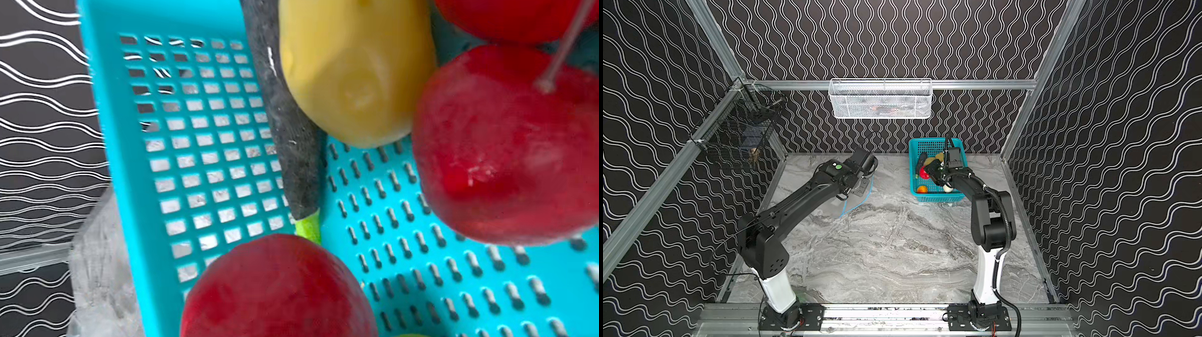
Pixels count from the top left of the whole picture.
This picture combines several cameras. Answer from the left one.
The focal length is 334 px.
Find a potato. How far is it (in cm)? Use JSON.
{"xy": [356, 39], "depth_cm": 12.6}
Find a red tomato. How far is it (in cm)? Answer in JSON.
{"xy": [277, 333], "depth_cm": 7.7}
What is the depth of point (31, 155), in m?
0.417
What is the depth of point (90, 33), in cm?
18.2
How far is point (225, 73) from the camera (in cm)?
21.6
